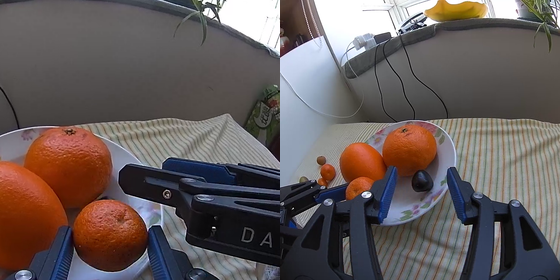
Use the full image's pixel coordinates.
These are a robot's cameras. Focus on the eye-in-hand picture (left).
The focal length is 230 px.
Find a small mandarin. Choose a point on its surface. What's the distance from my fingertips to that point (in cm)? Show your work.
Where the fingertips would meet: pixel (109, 232), depth ≈ 13.1 cm
Small mandarin: pixel (111, 234), depth ≈ 10.0 cm
Ahead = object depth - fingertip depth = 10.0 - 13.1 = -3.1 cm
Right of the fingertips ≈ 0.1 cm
Down from the fingertips ≈ -0.7 cm
Distance = √(ahead² + right² + down²) = √((-3.1)² + 0.1² + (-0.7)²) = 3.2 cm
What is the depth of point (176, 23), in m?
0.391
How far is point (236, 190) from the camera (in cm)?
8.9
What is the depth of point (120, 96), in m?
0.476
